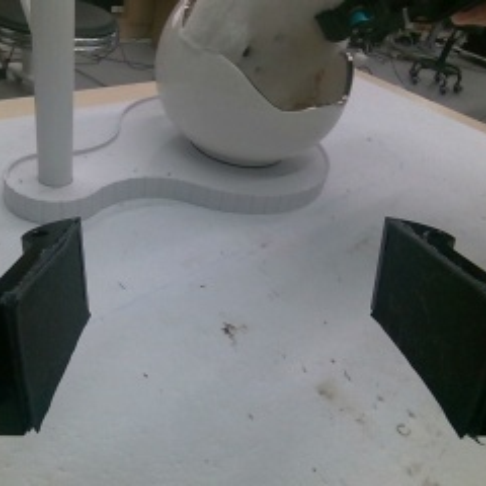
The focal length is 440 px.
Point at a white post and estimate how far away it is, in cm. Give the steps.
Pixel: (47, 120)
Endpoints: (35, 93), (71, 93)
Size in the image = 71 − 35 = 36 px
Actual size ≈ 1.8 cm
Distance = focal length × actual size / size in the image = 440 × 1.8 / 36 = 22.0 cm
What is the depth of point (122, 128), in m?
0.331
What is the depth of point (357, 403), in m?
0.192
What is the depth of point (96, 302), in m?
0.211
